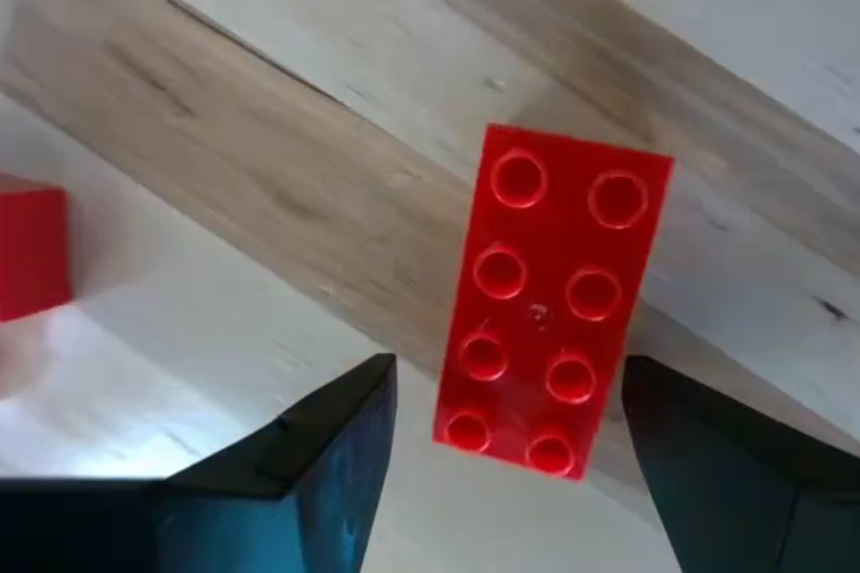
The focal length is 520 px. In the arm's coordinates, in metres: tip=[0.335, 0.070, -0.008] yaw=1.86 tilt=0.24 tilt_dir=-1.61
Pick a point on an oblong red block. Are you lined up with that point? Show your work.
Oblong red block: at (553, 303)
Spot straight below the gripper: (521, 381)
Error right in the picture ≈ 0.007 m
Error up in the picture ≈ 0.021 m
Picture right, in the arm's axes = (cos(yaw), sin(yaw)) = (cos(1.86), sin(1.86)) = (-0.285, 0.958)
Picture up, in the arm's axes = (-sin(yaw), cos(yaw)) = (-0.958, -0.285)
Move = error right · picture right + error up · picture up = 0.007 · (-0.285, 0.958) + 0.021 · (-0.958, -0.285) = (-0.022, 0.001) m
New position = tip + move = (0.335, 0.070) + (-0.022, 0.001) = (0.313, 0.071) m
Distance to move = √((-0.022)² + 0.001²) = 0.022 m
Lined up (within 0.02 m)? 0.022 ≥ 0.02, so no
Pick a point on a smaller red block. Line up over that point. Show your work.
Smaller red block: at (11, 252)
Spot straight below the gripper: (521, 381)
Error right in the picture ≈ -0.124 m
Error up in the picture ≈ 0.024 m
Picture right, in the arm's axes = (cos(yaw), sin(yaw)) = (cos(1.86), sin(1.86)) = (-0.285, 0.958)
Picture up, in the arm's axes = (-sin(yaw), cos(yaw)) = (-0.958, -0.285)
Move = error right · picture right + error up · picture up = -0.124 · (-0.285, 0.958) + 0.024 · (-0.958, -0.285) = (0.012, -0.126) m
New position = tip + move = (0.335, 0.070) + (0.012, -0.126) = (0.347, -0.056) m
Distance to move = √(0.012² + (-0.126)²) = 0.127 m
Lined up before the move (within 0.02 m)? 0.127 ≥ 0.02, so no
